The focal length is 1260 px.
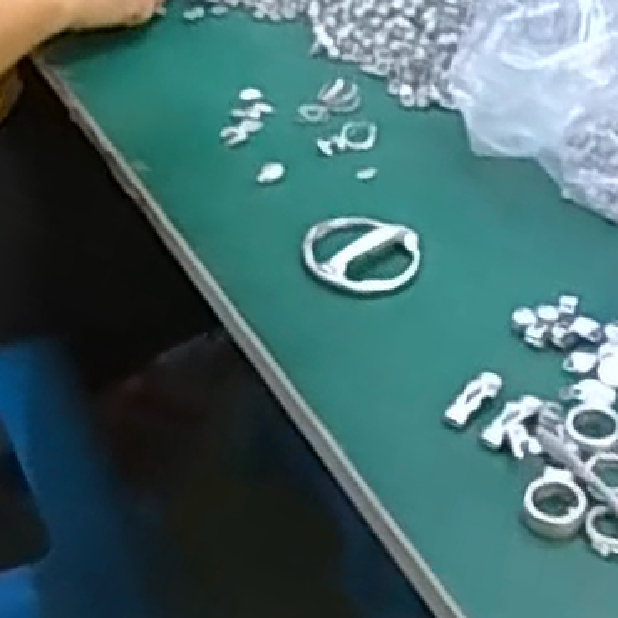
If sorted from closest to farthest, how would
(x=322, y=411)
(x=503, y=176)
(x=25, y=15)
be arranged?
1. (x=322, y=411)
2. (x=503, y=176)
3. (x=25, y=15)

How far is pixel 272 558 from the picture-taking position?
4.220 ft

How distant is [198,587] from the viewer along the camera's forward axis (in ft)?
4.184

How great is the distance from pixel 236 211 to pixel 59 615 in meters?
0.659

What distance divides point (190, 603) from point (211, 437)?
16.5cm

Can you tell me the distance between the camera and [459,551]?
0.511 m

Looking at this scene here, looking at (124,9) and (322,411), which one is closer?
(322,411)

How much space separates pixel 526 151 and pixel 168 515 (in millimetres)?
697

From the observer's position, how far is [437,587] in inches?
19.63

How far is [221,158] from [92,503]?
556mm

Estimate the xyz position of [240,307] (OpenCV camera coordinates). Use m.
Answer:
(-0.035, -0.001, 0.648)

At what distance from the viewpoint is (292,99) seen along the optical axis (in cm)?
80.4

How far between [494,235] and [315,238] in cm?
9.7

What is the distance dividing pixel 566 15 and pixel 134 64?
29.6 cm

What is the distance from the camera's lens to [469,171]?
72.7 cm

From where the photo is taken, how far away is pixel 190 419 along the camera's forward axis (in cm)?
128.1

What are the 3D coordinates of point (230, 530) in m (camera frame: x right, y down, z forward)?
(-0.079, 0.222, 1.284)

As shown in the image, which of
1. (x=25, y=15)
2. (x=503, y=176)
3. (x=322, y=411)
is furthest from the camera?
(x=25, y=15)

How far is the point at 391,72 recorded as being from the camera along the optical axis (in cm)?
82.0

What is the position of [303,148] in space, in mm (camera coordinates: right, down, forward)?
(-3, -98, 764)

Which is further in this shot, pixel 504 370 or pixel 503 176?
pixel 503 176

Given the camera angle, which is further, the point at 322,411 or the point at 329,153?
the point at 329,153

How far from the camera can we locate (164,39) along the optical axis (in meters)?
0.890
